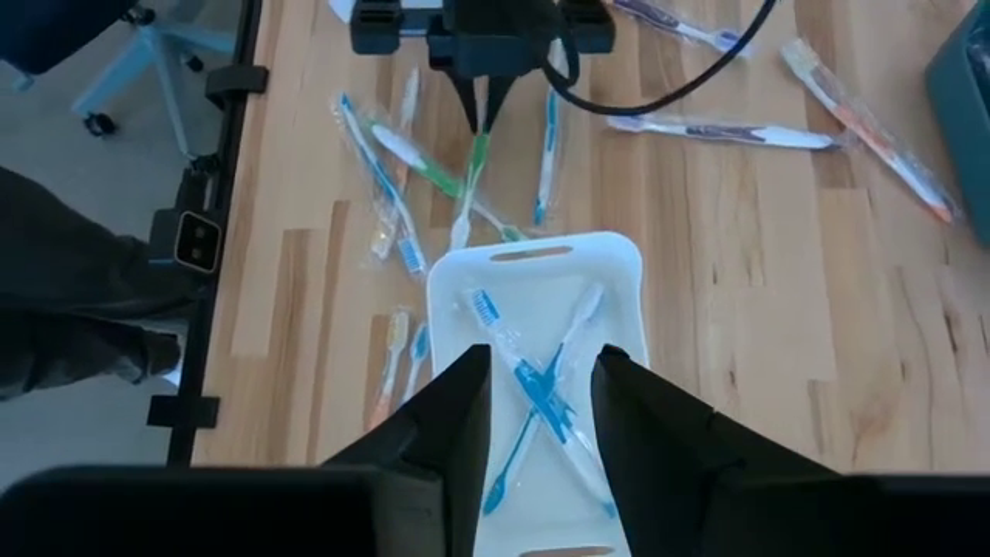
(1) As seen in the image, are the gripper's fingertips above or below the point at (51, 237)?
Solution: Below.
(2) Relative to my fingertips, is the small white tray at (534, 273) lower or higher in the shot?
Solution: Higher.
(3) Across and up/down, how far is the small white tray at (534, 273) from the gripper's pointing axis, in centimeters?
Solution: Right 1.8 centimeters / down 6.9 centimeters.
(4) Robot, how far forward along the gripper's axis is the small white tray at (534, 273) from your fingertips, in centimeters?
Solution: Roughly 25.5 centimeters.
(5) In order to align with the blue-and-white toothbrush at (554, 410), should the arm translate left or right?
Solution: Right.
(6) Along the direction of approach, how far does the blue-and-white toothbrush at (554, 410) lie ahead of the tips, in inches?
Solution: Roughly 8.4 inches.
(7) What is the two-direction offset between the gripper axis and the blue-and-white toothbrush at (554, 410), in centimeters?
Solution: Right 3.2 centimeters / down 16.0 centimeters.
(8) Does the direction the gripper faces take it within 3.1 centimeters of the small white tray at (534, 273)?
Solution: No.
